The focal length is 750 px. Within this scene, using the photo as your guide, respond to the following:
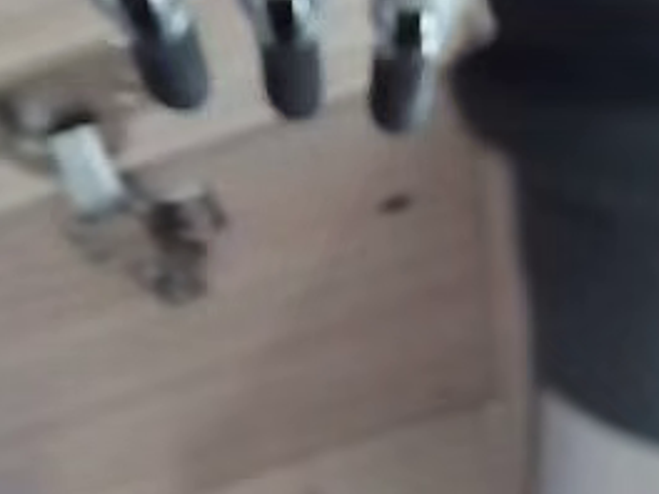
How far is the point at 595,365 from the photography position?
0.09m

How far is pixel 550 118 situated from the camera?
5.6 centimetres

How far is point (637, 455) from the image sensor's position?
9.7cm

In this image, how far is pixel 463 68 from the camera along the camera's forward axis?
0.205 feet

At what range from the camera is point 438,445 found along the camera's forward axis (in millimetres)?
467

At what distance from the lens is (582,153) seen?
0.186 feet

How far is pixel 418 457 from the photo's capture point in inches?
18.45

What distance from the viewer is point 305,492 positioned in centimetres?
47.9

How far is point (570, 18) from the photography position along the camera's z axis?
2.19 inches
